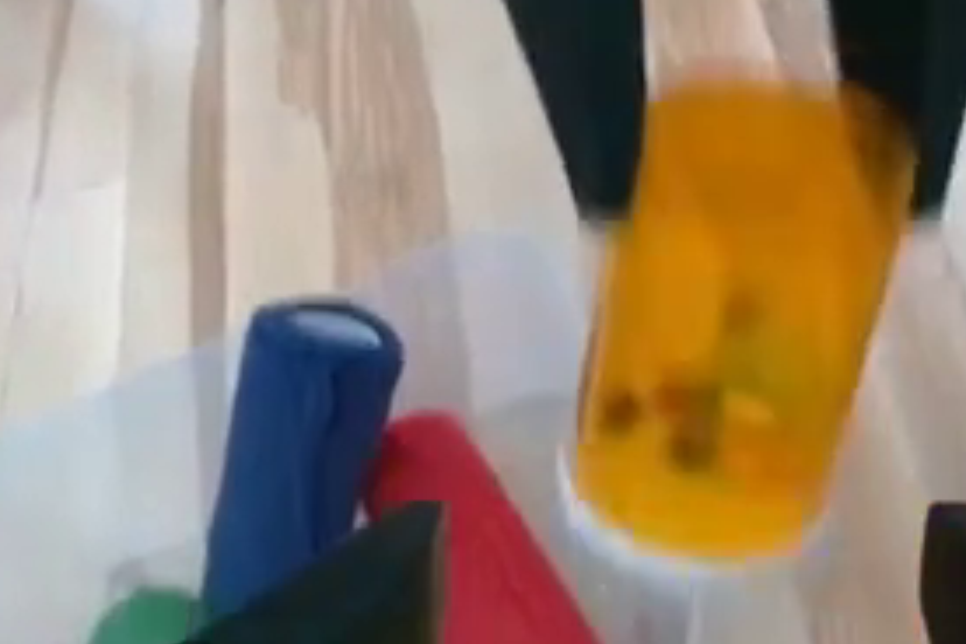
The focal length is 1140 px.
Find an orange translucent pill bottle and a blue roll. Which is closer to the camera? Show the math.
Orange translucent pill bottle: pixel (754, 243), depth: about 13.3 cm
Blue roll: pixel (323, 358), depth: about 29.0 cm
Comparison: 13.3 < 29.0
Closer to the camera: orange translucent pill bottle
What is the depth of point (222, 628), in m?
0.076
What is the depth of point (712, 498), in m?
0.148
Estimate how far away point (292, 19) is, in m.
0.492
